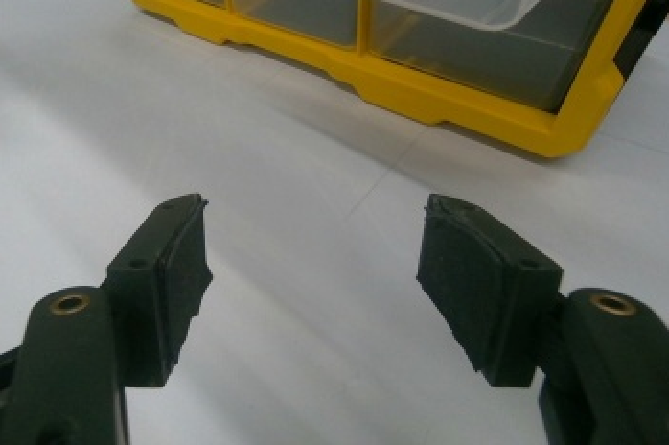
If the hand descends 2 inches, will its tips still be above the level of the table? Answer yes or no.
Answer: yes
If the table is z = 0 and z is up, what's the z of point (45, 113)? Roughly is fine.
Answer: 0 inches
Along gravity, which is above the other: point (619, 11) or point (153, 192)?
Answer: point (619, 11)
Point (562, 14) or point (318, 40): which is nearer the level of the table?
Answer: point (318, 40)
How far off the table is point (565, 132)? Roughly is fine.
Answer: 1 inch
